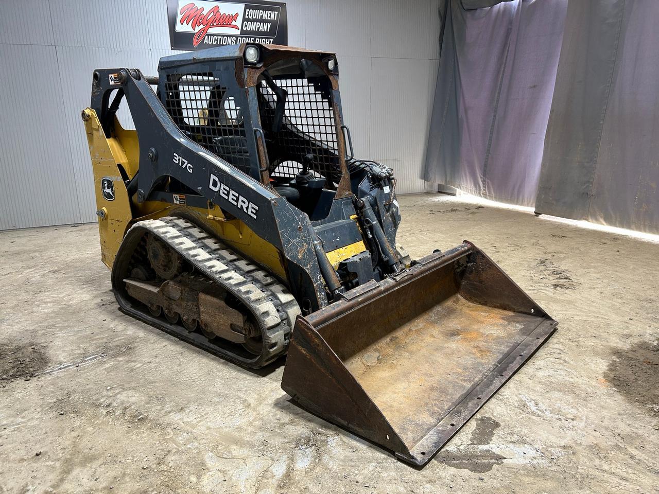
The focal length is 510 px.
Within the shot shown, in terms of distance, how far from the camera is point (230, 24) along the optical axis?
7.38m

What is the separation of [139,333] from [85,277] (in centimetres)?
164

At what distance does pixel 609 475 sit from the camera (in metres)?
2.28

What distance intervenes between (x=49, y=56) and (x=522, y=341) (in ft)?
21.8

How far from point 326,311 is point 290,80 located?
2.26m

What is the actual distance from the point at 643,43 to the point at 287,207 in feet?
19.1

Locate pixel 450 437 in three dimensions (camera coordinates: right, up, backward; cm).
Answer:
(58, -91, -244)

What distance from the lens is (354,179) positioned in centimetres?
418

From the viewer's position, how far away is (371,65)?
8891 mm

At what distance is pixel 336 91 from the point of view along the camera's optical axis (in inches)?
155

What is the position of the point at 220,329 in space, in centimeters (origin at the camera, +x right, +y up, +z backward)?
(-71, -53, -331)

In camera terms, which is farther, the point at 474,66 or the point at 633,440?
the point at 474,66

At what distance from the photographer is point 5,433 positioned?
261 cm

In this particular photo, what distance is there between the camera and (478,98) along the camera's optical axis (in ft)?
29.4

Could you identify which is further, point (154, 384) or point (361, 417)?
point (154, 384)

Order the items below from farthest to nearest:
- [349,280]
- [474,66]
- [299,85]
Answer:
[474,66] > [299,85] > [349,280]

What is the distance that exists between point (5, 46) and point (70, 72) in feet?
2.46

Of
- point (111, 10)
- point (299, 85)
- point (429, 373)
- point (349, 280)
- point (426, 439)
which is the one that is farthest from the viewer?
point (111, 10)

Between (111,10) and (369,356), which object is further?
(111,10)

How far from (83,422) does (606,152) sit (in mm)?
6958

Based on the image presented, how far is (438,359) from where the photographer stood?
3129mm

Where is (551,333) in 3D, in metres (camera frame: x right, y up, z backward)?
(1.57, -0.61, -3.59)

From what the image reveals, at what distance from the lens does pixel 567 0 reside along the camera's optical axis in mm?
7379
